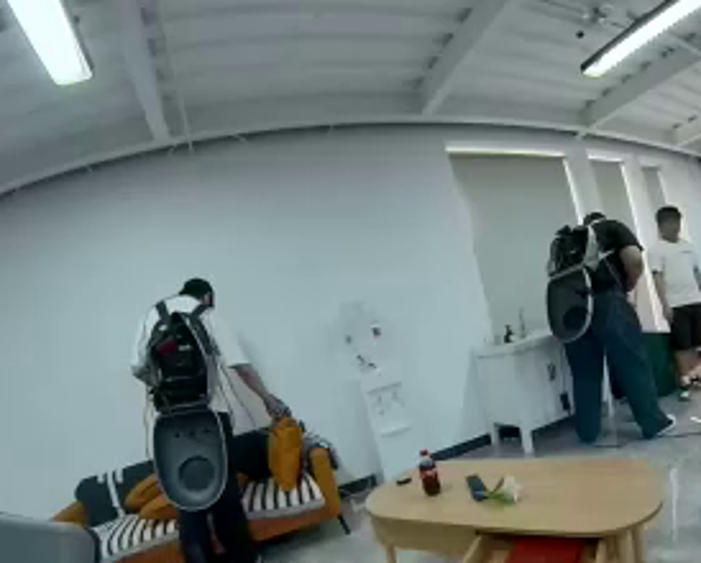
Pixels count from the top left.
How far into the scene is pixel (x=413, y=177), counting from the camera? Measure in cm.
approximately 318.5 centimetres
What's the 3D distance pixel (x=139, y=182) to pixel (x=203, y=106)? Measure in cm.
approximately 69.6 centimetres
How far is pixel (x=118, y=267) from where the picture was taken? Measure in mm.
approximately 2514 millimetres
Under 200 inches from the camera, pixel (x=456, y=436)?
yes
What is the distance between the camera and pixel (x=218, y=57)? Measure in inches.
approximately 92.8 inches
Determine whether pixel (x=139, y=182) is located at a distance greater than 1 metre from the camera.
yes
